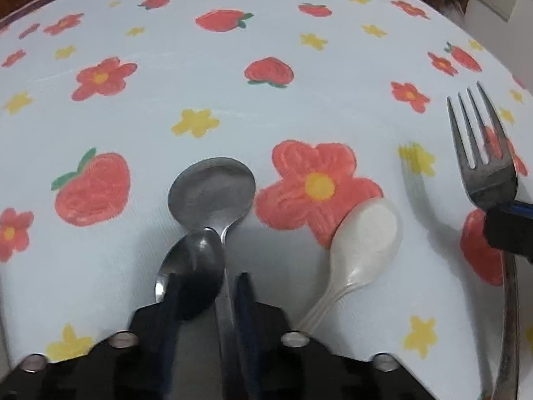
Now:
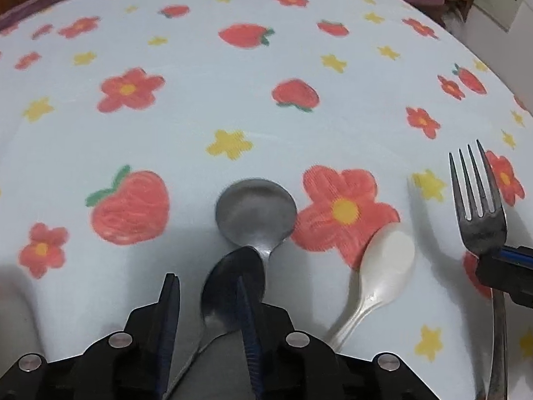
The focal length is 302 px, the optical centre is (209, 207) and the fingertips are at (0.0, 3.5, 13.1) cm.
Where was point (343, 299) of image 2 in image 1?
[313, 281]
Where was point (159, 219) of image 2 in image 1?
[119, 199]
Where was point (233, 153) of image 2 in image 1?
[198, 131]
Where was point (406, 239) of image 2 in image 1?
[389, 216]
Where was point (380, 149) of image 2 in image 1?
[361, 123]
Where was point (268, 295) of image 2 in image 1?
[228, 277]
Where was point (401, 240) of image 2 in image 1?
[381, 215]
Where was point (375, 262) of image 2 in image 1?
[351, 240]
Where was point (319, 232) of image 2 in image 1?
[288, 209]
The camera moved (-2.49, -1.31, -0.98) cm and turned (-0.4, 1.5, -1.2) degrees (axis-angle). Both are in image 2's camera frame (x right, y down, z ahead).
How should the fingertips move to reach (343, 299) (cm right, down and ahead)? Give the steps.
In image 1: (313, 281)
Lens distortion: too large to triangulate
Estimated depth: about 13.9 cm
Right of the camera: about 6.9 cm
Down from the camera: about 4.7 cm
Offset = (right, down, depth) - fingertips = (6.9, 4.7, 13.9) - (0.0, 3.5, 13.1) = (6.9, 1.2, 0.8) cm
Between the fingers? no
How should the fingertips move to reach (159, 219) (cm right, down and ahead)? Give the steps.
In image 1: (119, 199)
Lens distortion: small
Without the rotation = (119, 199) rotated by (0.4, -1.5, 1.2) degrees = (111, 195)
Parallax in x = 111 - 159 = -48 px
Pixels from centre = 111 - 209 = -98 px
Depth = (focal length * move right - pixels from centre * move ahead) / parallax = (302 * (-2.49) - (-98) * (-0.98)) / (-48) = (-751.98 - 96.04) / (-48) = -848.02 / (-48) = 17.7 cm
Right of the camera = (x - centre x) * depth / focal length = (159 - 209) * 17.7 / 302 = -2.9 cm
Down from the camera = (y - centre y) * depth / focal length = (219 - 207) * 17.7 / 302 = 0.7 cm
Offset = (right, down, depth) - fingertips = (-2.9, 0.7, 17.7) - (0.0, 3.5, 13.1) = (-2.9, -2.8, 4.6) cm
Between the fingers? no
